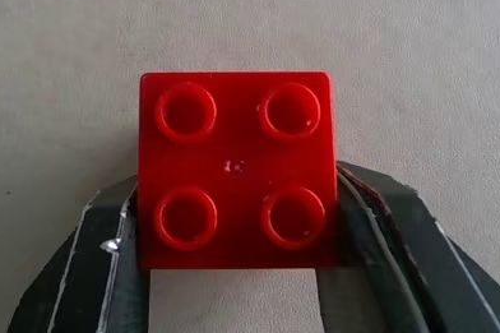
How broad is the red cube (inches)? -> 1.2 in
Find the distance between the red cube and the camera. Use inches. -> 3.1 in
